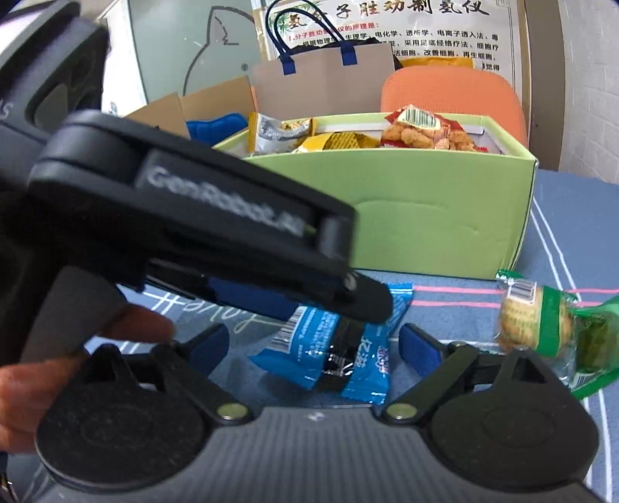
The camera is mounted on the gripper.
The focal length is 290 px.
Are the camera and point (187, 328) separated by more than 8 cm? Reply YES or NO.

YES

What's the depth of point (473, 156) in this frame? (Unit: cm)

13.6 cm

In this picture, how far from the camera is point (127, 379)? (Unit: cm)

6.0 cm

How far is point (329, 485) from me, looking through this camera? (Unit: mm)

36 mm

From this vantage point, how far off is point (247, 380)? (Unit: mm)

151 mm

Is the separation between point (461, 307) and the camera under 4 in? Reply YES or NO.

NO

